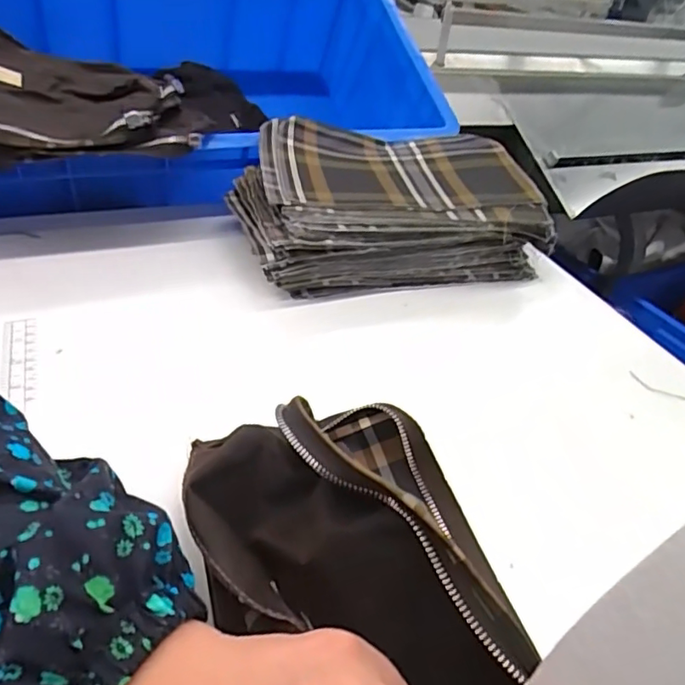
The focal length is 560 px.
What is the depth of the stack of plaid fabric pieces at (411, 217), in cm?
56.6
